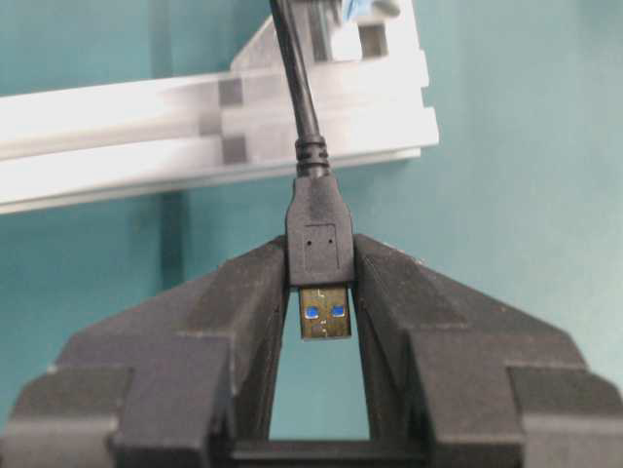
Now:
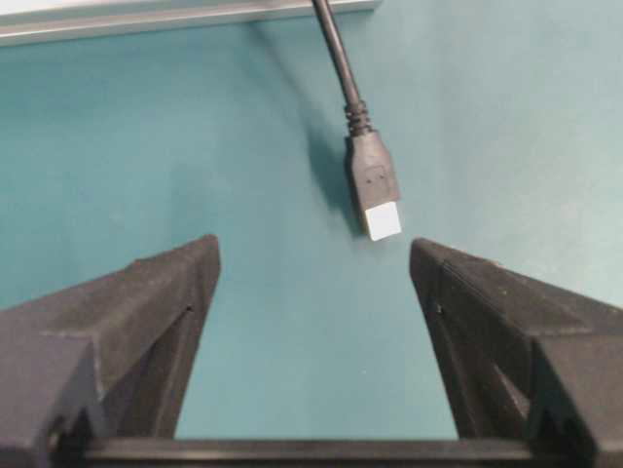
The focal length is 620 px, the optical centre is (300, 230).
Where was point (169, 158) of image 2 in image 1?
hidden
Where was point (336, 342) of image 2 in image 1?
out of view
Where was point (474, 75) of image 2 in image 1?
[512, 220]
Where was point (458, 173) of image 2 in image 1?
hidden
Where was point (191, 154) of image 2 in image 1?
hidden
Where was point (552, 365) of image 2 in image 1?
on the gripper
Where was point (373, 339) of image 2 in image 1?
out of view
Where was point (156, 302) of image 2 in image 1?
on the gripper
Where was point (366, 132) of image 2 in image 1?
moved
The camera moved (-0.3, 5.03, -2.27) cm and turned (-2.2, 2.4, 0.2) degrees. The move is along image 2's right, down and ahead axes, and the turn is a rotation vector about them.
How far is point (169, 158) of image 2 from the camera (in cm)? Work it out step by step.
Match in image 1: hidden, so can't triangulate
Estimated depth ~ 22.9 cm
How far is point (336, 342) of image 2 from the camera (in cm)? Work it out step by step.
Match in image 1: out of view, so can't triangulate
Estimated depth ~ 23.7 cm
